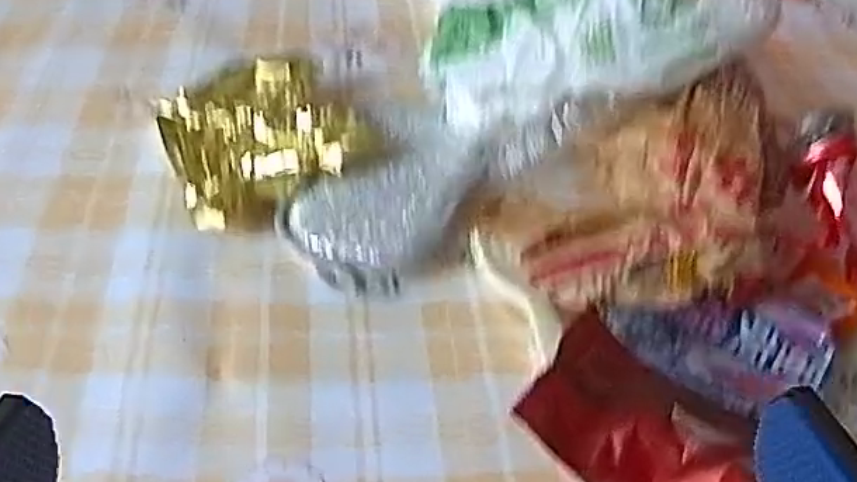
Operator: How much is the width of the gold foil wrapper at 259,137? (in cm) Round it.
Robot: 12 cm
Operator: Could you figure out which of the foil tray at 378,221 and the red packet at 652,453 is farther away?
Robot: the foil tray
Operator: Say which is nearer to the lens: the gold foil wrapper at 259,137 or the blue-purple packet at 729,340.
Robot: the blue-purple packet
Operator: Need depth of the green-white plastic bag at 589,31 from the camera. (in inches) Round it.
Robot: 17 in
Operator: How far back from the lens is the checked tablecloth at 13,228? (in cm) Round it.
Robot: 46 cm
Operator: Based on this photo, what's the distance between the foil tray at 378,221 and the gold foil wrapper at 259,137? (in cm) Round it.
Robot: 10 cm
